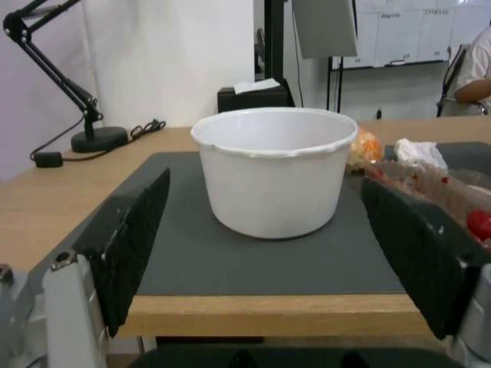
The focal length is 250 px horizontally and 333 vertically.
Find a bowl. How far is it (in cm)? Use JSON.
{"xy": [274, 171], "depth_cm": 26.1}
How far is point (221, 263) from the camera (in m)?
0.284
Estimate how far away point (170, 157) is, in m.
0.573
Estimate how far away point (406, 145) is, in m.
0.466
